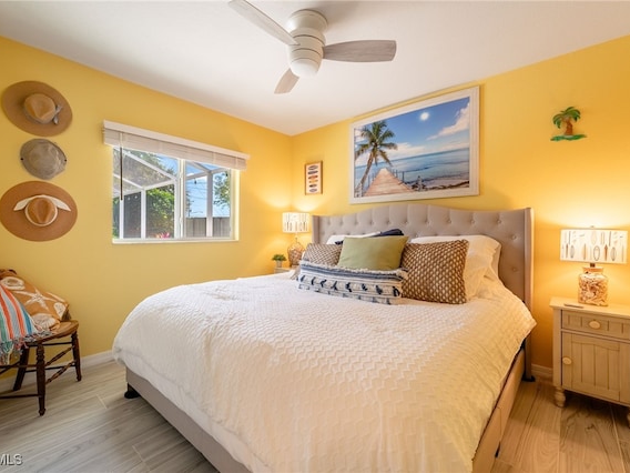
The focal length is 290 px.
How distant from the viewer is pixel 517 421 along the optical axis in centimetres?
180

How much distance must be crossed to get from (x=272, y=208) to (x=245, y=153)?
0.78 meters

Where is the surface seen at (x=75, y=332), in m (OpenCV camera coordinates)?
(-1.74, 0.70, 1.99)

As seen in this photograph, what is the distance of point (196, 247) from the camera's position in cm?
304

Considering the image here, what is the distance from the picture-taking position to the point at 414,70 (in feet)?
7.96

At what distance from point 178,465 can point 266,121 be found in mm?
3330

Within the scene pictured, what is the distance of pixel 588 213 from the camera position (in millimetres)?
2164

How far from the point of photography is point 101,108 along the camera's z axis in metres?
2.38

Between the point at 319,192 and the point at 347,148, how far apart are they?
0.64 meters

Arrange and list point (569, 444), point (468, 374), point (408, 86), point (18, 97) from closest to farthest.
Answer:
1. point (468, 374)
2. point (569, 444)
3. point (18, 97)
4. point (408, 86)

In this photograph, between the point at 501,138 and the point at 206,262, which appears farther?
the point at 206,262

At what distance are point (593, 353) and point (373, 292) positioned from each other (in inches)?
55.6

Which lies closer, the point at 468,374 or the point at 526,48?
the point at 468,374

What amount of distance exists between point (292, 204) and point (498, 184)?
2.44m

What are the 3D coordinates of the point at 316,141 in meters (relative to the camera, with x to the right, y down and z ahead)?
(0.01, -1.25, 3.78)

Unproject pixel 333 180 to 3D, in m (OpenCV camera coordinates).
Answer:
(0.22, -0.70, 3.60)

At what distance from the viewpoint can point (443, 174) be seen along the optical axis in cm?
276

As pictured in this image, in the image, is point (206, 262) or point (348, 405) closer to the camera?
point (348, 405)

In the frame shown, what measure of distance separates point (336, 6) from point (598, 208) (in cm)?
224

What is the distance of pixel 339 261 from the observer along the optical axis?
7.35ft

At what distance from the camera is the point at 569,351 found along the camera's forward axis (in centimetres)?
192

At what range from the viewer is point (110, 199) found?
8.00 ft

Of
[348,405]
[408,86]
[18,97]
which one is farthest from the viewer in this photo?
[408,86]
